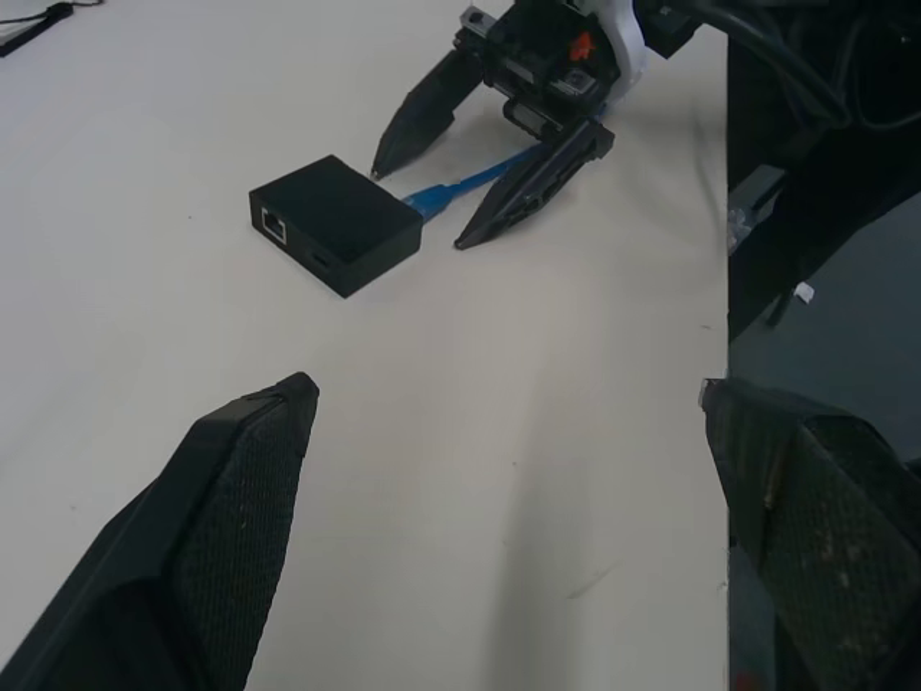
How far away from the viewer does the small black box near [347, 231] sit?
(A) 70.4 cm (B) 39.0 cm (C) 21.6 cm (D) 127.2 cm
(C)

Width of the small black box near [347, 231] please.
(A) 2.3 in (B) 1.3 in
(A)

